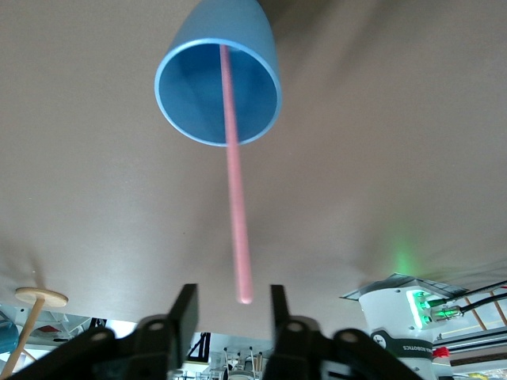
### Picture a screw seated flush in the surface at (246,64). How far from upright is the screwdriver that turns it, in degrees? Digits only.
66

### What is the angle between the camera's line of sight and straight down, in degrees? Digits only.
53

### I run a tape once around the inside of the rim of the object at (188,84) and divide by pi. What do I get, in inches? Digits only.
2.9

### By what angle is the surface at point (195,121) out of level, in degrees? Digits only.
85

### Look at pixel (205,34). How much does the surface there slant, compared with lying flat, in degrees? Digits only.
87

